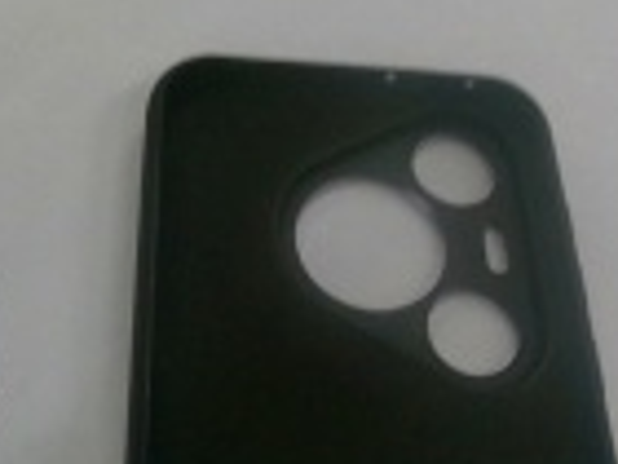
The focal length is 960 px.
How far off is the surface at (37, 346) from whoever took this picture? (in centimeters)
about 16.3 cm
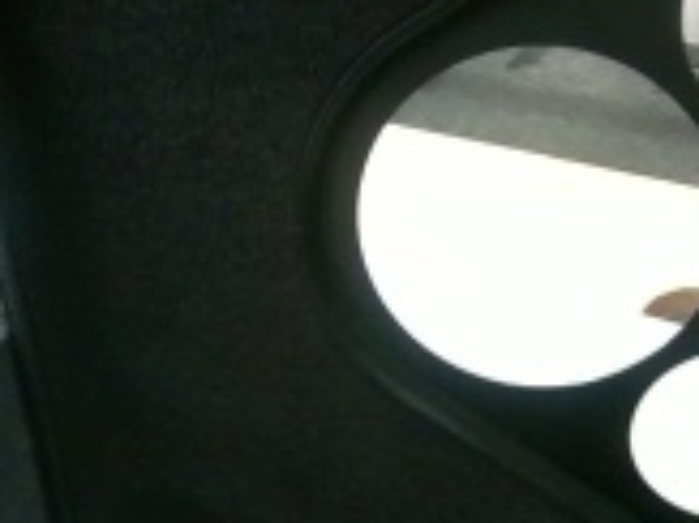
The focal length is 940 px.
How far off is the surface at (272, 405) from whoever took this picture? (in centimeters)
about 7.5 cm
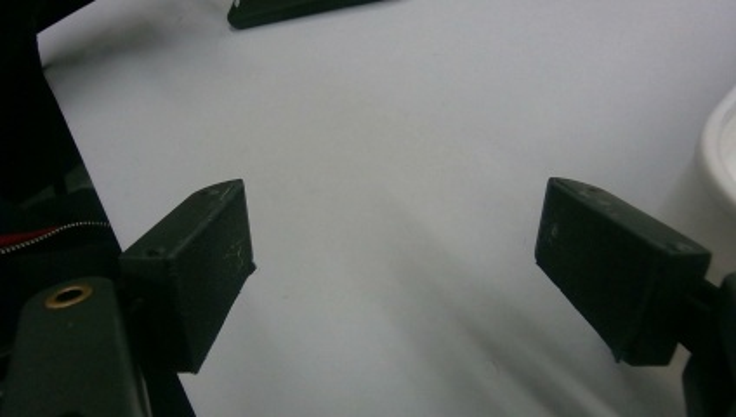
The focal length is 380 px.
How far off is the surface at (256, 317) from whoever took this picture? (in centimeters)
about 17.4 cm
